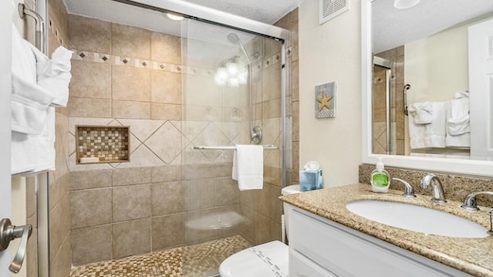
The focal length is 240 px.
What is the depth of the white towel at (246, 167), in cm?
169.9
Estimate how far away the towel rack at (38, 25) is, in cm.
108.9
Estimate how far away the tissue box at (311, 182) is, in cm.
150.7
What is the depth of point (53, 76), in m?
0.929
